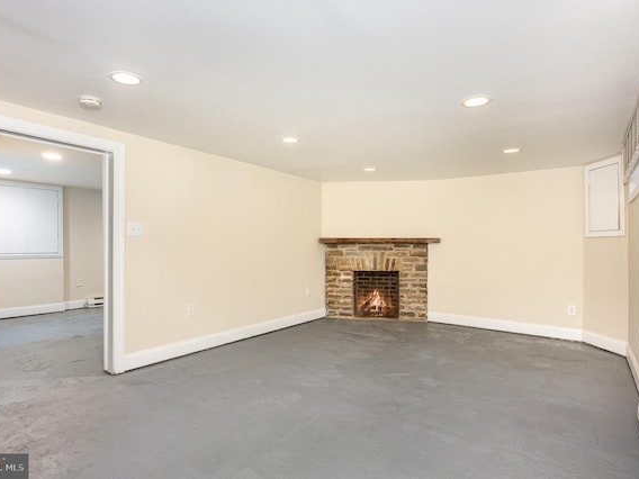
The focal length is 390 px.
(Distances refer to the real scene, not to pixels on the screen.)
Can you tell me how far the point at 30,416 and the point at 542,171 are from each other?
585 centimetres

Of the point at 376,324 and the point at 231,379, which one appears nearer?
the point at 231,379

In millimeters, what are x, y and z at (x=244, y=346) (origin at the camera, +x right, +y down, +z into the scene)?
(-845, 1213, 4388)

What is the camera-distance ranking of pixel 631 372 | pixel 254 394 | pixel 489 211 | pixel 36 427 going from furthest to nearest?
pixel 489 211 → pixel 631 372 → pixel 254 394 → pixel 36 427

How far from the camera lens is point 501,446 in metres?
2.28

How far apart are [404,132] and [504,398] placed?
230 centimetres

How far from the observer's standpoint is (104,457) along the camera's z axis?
2.11 m

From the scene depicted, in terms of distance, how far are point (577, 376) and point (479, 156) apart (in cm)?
238

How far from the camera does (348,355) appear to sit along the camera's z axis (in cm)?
406

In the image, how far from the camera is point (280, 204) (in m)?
5.44

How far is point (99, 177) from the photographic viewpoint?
6108 millimetres

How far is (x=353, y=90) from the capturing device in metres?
2.54

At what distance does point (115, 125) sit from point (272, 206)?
7.65ft

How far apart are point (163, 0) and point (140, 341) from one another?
3034 mm

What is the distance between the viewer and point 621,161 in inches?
169

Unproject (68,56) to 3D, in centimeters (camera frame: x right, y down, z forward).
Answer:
(-135, -98, 206)

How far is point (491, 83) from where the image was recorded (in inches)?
96.0

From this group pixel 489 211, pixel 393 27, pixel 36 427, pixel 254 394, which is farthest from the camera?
pixel 489 211

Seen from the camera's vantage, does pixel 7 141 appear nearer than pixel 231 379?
No

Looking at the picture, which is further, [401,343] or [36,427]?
[401,343]

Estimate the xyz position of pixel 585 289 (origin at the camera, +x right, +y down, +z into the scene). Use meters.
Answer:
(3.22, 0.61, 4.81)

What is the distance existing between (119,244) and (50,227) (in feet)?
14.2

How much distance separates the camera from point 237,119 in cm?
312
